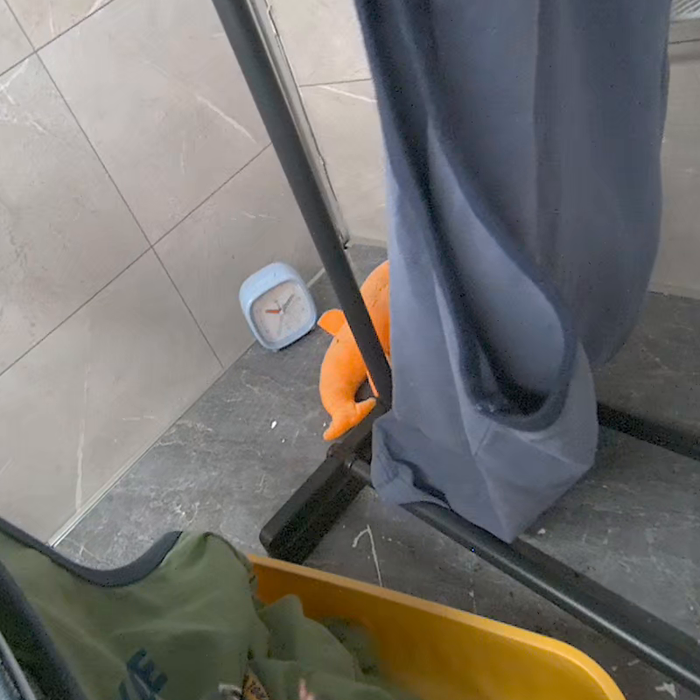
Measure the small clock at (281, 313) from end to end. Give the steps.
Real size: about 10.0 cm
Endpoints: (260, 271), (295, 340)
Size in the image = sqrt((295 - 260)^2 + (340 - 271)^2) = 77 px
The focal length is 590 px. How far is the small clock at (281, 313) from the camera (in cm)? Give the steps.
Distance from the camera = focal length * real size / size in the image = 590 * 10.0 / 77 = 76.6 cm
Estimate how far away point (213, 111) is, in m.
0.816
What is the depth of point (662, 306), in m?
0.598
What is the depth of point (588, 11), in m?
0.301
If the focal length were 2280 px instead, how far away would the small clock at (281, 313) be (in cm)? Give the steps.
Distance from the camera = focal length * real size / size in the image = 2280 * 10.0 / 77 = 296.1 cm
